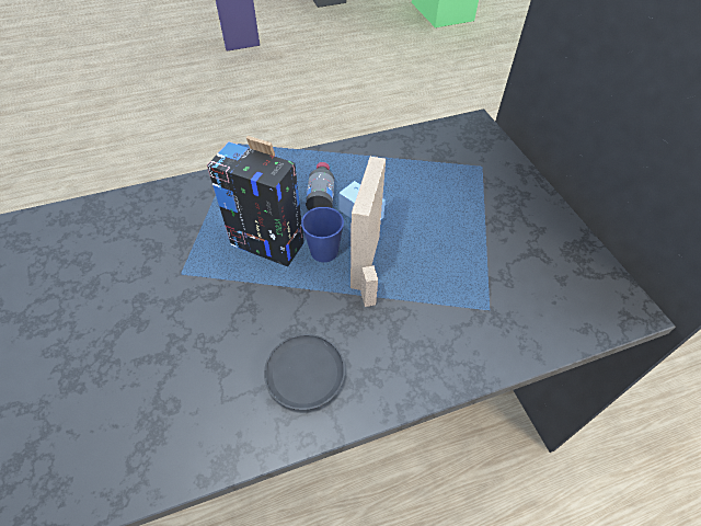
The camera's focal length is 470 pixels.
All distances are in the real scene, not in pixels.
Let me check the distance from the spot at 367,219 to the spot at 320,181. approx. 30 cm
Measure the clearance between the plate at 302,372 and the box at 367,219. approx. 12 cm
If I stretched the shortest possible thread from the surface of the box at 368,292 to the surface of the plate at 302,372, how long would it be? approx. 10 cm
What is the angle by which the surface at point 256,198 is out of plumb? approx. 0 deg
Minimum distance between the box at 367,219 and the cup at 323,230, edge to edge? approx. 3 cm
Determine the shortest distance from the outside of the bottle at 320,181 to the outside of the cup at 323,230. approx. 7 cm
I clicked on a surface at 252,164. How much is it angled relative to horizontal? approx. 0 deg
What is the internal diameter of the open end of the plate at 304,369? approx. 13 cm
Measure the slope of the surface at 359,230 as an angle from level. approx. 90 deg
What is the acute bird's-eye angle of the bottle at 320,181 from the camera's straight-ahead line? approx. 1 deg
